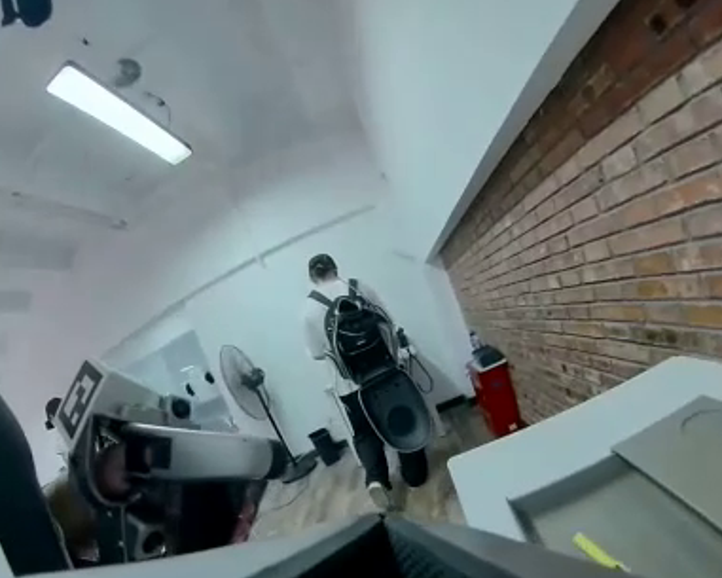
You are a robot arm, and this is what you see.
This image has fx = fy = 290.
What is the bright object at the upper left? A ceiling light
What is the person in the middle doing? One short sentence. They are facing away, wearing a backpack and apparently walking across the room.
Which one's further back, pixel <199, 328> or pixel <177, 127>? Pixel <199, 328>.
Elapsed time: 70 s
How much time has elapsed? 70 seconds
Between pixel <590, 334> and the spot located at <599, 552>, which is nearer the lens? The spot located at <599, 552>.
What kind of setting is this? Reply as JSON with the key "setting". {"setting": "indoor room"}
